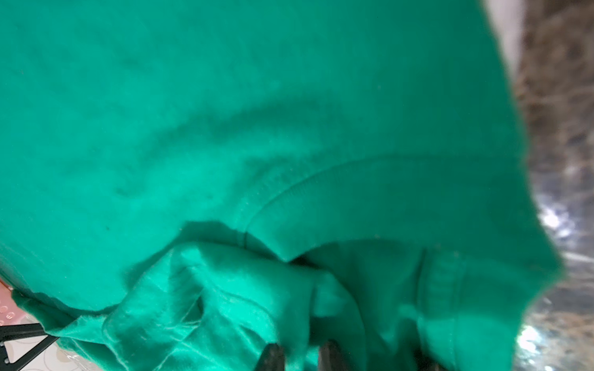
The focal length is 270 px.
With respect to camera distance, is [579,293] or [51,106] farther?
[51,106]

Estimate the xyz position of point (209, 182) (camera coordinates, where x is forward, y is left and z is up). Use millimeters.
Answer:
(86, 28, 1)

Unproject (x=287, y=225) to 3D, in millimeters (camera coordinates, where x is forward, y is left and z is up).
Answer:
(83, 3, -12)

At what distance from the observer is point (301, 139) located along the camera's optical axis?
6.6cm

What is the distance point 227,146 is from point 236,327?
8.9 centimetres

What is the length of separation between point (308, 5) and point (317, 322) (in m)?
0.089

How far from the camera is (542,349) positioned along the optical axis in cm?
7.4

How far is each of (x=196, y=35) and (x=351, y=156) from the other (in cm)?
4.4

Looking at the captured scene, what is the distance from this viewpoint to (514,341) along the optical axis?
0.076 meters

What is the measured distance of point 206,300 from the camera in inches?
5.02

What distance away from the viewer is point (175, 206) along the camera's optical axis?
10.0 cm

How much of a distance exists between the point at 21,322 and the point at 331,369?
0.643 m

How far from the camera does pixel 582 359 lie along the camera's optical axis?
0.070m

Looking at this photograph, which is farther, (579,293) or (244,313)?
(244,313)

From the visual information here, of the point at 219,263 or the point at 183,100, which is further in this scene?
the point at 219,263

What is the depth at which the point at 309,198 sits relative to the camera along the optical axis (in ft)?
0.245

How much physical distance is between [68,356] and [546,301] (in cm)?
88.3

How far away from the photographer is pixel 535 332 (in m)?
0.073

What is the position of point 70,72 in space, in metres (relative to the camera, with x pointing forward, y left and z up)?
(0.085, 0.070, 0.032)

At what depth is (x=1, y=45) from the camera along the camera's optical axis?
0.292 ft

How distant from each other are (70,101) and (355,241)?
4.05 inches
